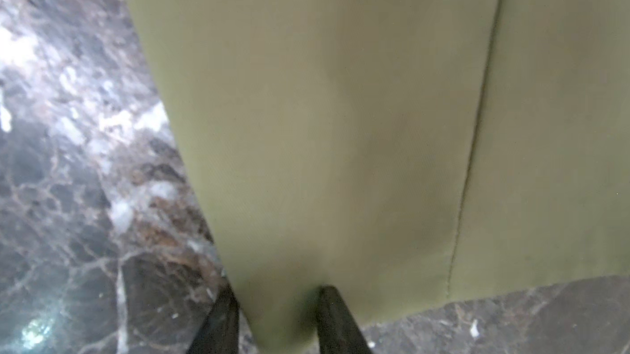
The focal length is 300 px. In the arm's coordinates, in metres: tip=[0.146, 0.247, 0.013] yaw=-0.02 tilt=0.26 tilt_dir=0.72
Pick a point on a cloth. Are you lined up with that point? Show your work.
Cloth: pixel (509, 71)
Spot straight below the gripper: (275, 303)
Gap right in the image ≈ 0.071 m
Gap up in the image ≈ 0.067 m
Image right, in the arm's axes = (cos(yaw), sin(yaw)) = (cos(-0.02), sin(-0.02)) = (1.000, -0.020)
Image up, in the arm's axes = (-sin(yaw), cos(yaw)) = (0.020, 1.000)
Move = gap right × image right + gap up × image up = 0.071 × (1.000, -0.020) + 0.067 × (0.020, 1.000) = (0.072, 0.066) m
New position = tip + move = (0.146, 0.247) + (0.072, 0.066) = (0.218, 0.313) m
Length of the move = √(0.072² + 0.066²) = 0.098 m
Lined up (within 0.02 m)? 0.098 ≥ 0.02, so no
